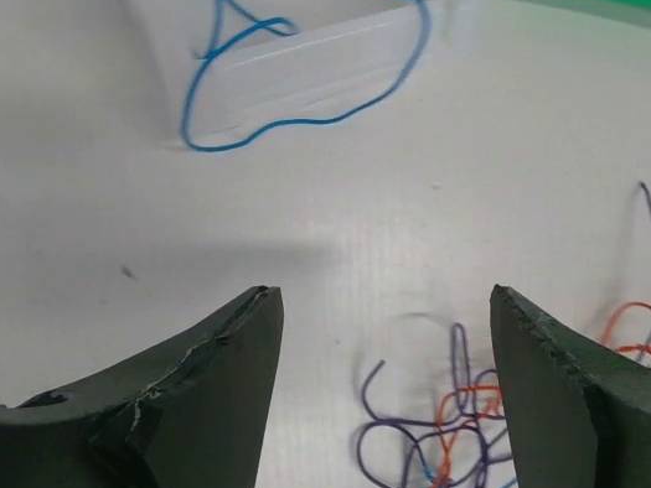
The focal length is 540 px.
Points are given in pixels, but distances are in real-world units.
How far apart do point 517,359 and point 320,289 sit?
0.412 feet

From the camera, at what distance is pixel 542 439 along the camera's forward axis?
9.7cm

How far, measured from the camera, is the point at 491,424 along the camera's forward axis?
0.257 metres

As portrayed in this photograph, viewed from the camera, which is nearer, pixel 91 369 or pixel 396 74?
pixel 91 369

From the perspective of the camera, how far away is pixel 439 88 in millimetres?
244

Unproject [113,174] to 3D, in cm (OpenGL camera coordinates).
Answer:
(-7.9, 2.7, -21.3)

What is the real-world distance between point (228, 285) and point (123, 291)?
39 millimetres

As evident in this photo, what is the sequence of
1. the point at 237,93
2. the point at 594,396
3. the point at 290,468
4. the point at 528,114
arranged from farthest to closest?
1. the point at 528,114
2. the point at 290,468
3. the point at 237,93
4. the point at 594,396

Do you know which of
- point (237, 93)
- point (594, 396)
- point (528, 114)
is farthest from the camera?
point (528, 114)

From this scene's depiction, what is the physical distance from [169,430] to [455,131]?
0.202 meters

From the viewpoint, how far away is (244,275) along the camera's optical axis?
22.6 centimetres

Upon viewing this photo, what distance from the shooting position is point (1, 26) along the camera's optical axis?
0.202 metres

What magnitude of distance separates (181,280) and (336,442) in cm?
9.7

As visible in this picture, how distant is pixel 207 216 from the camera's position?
0.728 feet

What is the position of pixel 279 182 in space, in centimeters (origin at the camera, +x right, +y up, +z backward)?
(-1.8, 2.6, -22.8)

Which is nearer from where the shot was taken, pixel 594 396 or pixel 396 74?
pixel 594 396

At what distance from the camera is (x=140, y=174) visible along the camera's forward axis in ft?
0.706

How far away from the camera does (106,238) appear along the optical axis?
21.3cm

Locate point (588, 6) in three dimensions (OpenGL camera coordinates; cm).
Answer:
(13.7, 12.4, -26.2)

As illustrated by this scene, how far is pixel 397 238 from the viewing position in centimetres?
24.2

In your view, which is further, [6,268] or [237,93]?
[6,268]

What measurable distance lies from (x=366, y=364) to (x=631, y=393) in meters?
0.174

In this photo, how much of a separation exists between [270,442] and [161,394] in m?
0.164
